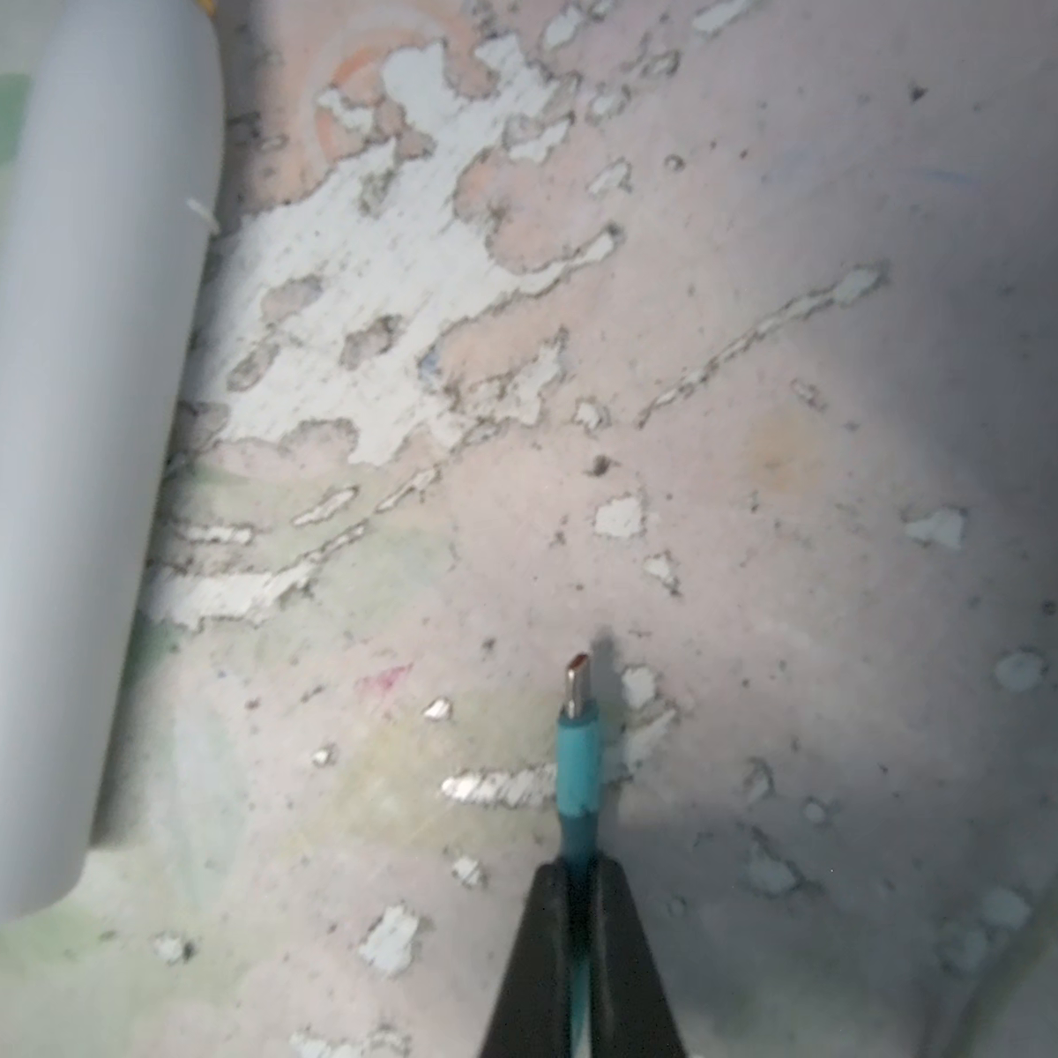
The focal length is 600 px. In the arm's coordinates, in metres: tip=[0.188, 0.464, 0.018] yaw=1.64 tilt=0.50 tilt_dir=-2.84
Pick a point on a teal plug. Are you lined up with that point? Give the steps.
Teal plug: at (576, 743)
Spot straight below the gripper: (571, 880)
Error right in the picture ≈ 0.002 m
Error up in the picture ≈ 0.023 m
Picture right, in the arm's axes = (cos(yaw), sin(yaw)) = (cos(1.64), sin(1.64)) = (-0.069, 0.998)
Picture up, in the arm's axes = (-sin(yaw), cos(yaw)) = (-0.998, -0.069)
Move = error right × picture right + error up × picture up = 0.002 × (-0.069, 0.998) + 0.023 × (-0.998, -0.069) = (-0.023, 0.000) m
Target = tip + move = (0.188, 0.464) + (-0.023, 0.000) = (0.165, 0.464) m
Length of the move = √((-0.023)² + 0.000²) = 0.023 m
Lined up (within 0.02 m)? 0.023 ≥ 0.02, so no
